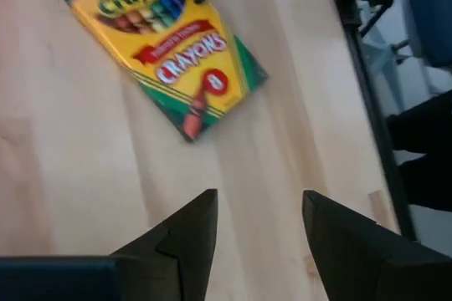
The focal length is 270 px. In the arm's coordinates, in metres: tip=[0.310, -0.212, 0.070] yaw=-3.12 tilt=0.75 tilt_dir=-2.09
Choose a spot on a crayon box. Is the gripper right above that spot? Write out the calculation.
Crayon box: pixel (179, 50)
Spot straight below the gripper: (211, 210)
Error right in the picture ≈ -0.027 m
Error up in the picture ≈ 0.093 m
Picture right, in the arm's axes = (cos(yaw), sin(yaw)) = (cos(-3.12), sin(-3.12)) = (-1.000, -0.022)
Picture up, in the arm's axes = (-sin(yaw), cos(yaw)) = (0.022, -1.000)
Move = error right × picture right + error up × picture up = -0.027 × (-1.000, -0.022) + 0.093 × (0.022, -1.000) = (0.029, -0.092) m
Goal = tip + move = (0.310, -0.212) + (0.029, -0.092) = (0.339, -0.304) m
Length of the move = √(0.029² + (-0.092)²) = 0.096 m
Lined up (within 0.02 m)? 0.096 ≥ 0.02, so no
